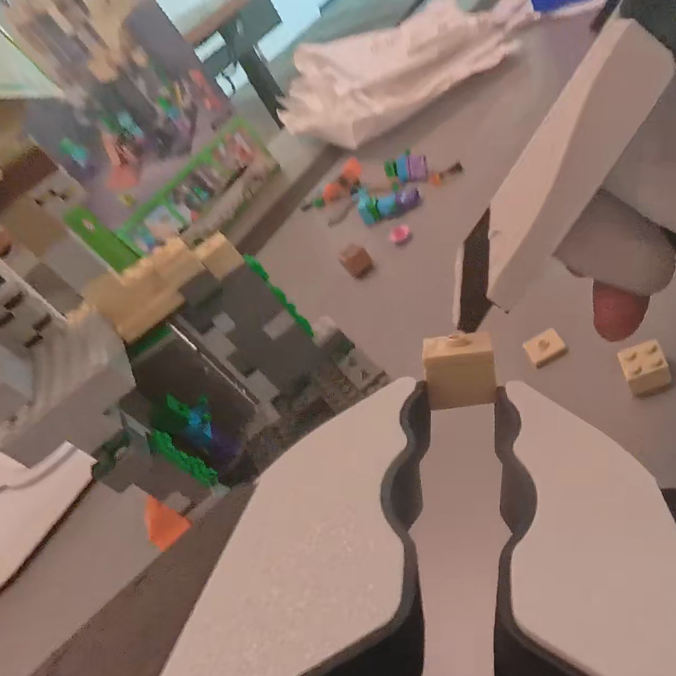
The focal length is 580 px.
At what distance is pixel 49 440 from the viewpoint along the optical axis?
23.9cm

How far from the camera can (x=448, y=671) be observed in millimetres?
170

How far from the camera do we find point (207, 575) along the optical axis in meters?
0.079

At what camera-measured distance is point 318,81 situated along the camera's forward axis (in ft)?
2.181

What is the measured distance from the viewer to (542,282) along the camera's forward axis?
0.288 meters

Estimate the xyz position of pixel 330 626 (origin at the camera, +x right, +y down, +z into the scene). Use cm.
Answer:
(0.0, 3.5, 6.8)

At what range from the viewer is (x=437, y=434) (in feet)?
0.828

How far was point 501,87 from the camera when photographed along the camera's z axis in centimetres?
51.0

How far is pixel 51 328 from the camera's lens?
0.953ft

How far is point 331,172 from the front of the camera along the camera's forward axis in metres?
0.579

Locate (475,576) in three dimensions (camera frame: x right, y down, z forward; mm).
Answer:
(49, 85, 189)
